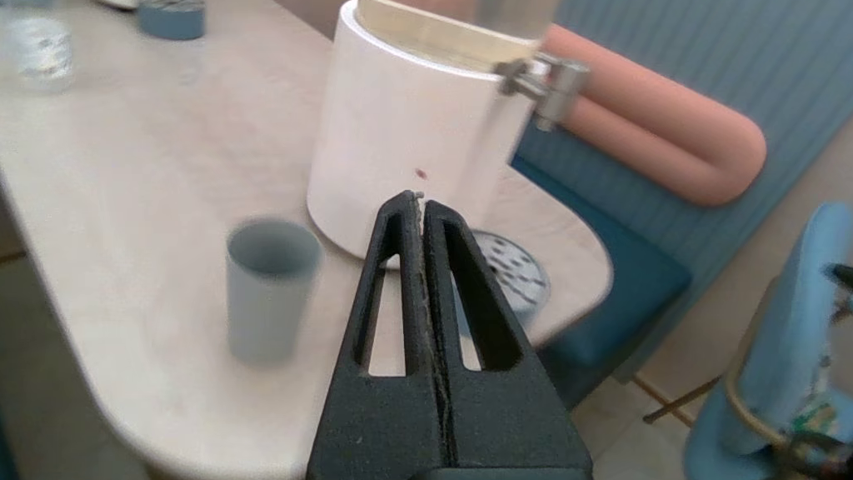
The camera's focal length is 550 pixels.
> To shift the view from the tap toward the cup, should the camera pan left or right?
left
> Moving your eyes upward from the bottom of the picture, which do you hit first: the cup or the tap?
the cup
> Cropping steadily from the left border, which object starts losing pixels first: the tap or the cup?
the cup
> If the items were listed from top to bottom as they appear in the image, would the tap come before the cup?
yes
